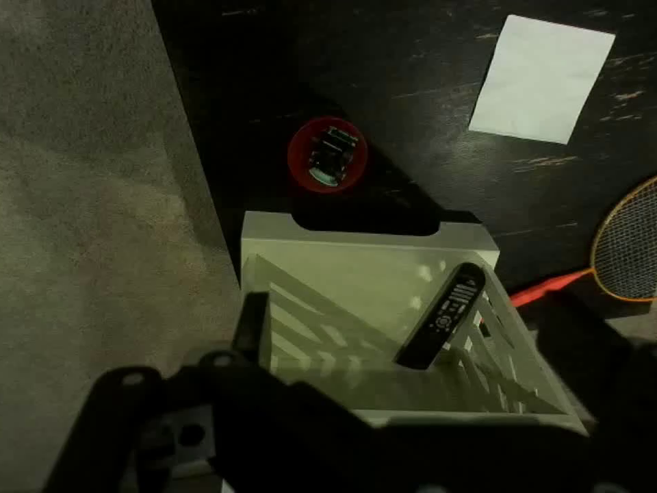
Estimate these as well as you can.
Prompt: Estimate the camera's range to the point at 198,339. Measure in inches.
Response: The camera is 62.0 in from the point at 198,339.

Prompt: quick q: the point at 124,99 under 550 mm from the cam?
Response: no

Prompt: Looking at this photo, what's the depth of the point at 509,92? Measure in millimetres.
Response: 756 mm, roughly.

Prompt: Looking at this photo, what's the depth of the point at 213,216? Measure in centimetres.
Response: The camera is 135.4 cm from the point at 213,216.

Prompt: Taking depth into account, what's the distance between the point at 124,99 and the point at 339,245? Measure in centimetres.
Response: Best guess: 72.0 cm.

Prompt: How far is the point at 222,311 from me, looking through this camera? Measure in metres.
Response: The depth is 1.515 m.

